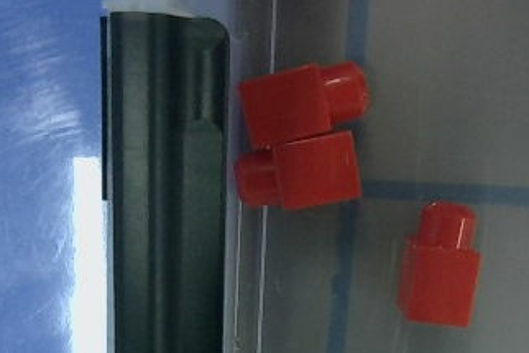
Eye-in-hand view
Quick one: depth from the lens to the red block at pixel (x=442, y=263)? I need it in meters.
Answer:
0.346 meters
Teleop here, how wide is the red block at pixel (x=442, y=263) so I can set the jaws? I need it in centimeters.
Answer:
3.3 centimeters
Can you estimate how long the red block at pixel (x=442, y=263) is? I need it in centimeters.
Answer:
5.5 centimeters
